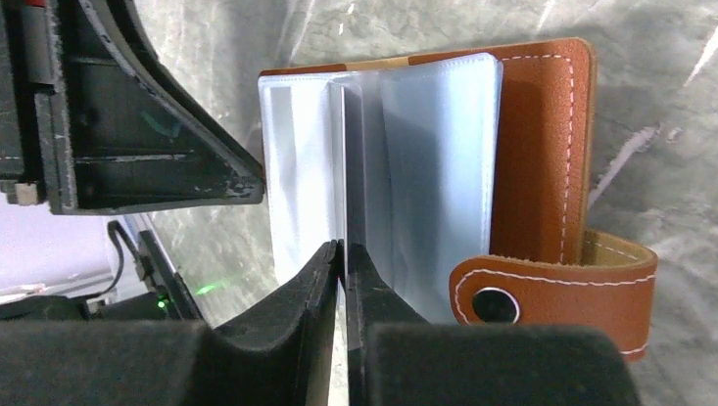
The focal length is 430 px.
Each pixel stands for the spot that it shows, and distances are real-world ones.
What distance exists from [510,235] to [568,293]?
0.032 m

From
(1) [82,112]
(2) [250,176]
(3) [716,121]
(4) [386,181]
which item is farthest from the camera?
(2) [250,176]

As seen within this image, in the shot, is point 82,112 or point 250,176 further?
point 250,176

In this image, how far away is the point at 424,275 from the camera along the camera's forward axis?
13.5 cm

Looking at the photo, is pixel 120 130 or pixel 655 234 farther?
pixel 120 130

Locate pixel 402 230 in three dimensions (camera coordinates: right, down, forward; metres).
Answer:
(0.014, 0.009, 0.142)

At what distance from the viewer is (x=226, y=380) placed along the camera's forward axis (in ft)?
0.128

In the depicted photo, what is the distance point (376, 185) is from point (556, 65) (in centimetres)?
6.4

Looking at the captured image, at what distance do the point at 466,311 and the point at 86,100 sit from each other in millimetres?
166

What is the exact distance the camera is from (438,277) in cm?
12.9

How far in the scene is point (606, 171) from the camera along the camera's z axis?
0.103 metres

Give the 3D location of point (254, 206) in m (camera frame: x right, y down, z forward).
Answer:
(-0.063, 0.002, 0.255)

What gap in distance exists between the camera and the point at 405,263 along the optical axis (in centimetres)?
14.3

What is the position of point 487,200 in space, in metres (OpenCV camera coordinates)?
(0.033, -0.001, 0.108)

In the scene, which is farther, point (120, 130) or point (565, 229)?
point (120, 130)

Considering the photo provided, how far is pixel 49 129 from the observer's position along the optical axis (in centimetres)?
15.9

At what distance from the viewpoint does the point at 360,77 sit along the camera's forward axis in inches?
5.48

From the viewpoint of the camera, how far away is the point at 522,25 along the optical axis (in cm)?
11.1

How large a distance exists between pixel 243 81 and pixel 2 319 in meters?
0.285

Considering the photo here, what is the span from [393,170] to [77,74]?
12.9 centimetres

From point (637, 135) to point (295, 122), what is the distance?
0.114 m

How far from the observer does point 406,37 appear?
0.142 m

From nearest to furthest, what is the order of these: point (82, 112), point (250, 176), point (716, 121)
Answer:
1. point (716, 121)
2. point (82, 112)
3. point (250, 176)
